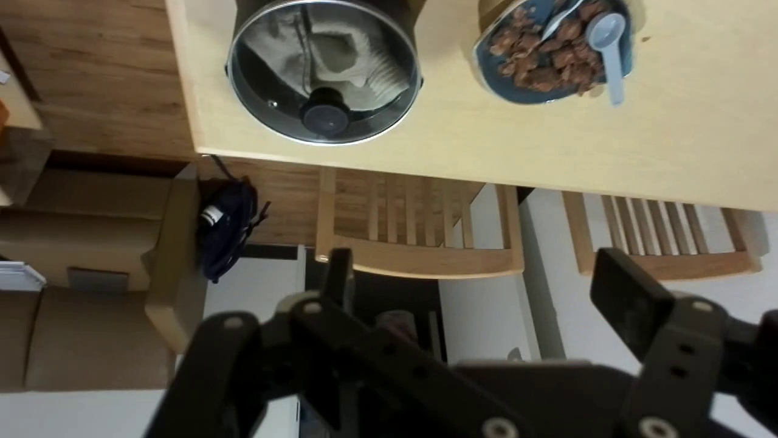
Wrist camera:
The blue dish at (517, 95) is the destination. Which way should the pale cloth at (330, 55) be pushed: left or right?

Right.

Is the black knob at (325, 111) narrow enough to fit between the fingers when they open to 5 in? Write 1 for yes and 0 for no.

1

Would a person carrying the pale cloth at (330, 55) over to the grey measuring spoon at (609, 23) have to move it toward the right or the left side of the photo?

Right.

